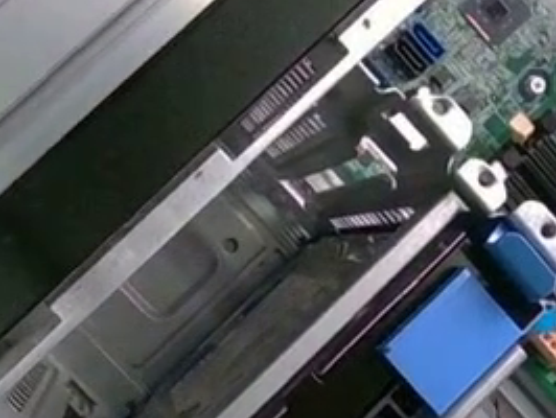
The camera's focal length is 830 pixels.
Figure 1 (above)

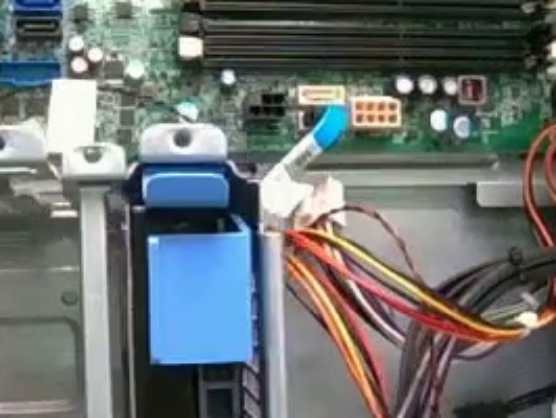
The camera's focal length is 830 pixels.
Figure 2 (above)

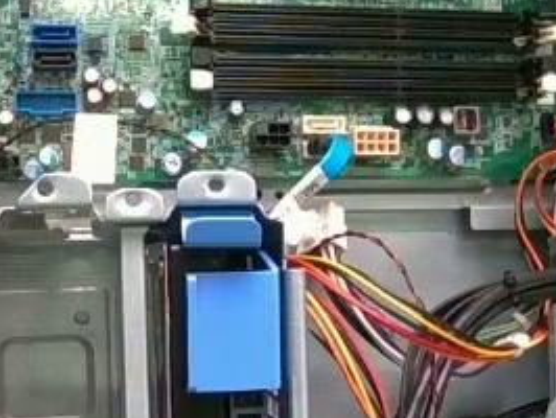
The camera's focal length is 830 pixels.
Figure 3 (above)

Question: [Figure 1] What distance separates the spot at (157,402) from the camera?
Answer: 0.284 m

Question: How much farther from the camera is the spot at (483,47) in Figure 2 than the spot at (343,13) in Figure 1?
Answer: 0.163 m

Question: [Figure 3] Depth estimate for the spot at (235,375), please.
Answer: 0.179 m

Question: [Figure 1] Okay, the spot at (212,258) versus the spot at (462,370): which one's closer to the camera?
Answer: the spot at (462,370)

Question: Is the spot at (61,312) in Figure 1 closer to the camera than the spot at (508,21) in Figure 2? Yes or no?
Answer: yes

